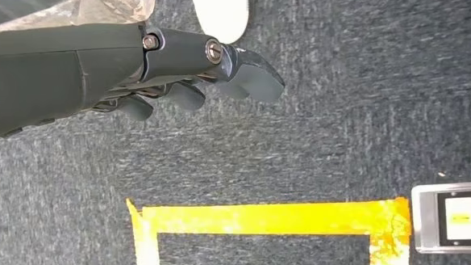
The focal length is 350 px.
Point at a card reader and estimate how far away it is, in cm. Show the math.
Location: (457, 208)
Opposite edges: (455, 183), (459, 253)
Apparent span = sqrt((459 - 455)**2 + (253 - 183)**2) = 70 px
Actual span ~ 11.8 cm
Depth = focal length * actual span / apparent span = 350 * 11.8 / 70 = 59.0 cm
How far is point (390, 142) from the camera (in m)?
0.587
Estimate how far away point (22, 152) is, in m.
0.944
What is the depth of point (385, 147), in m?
0.592
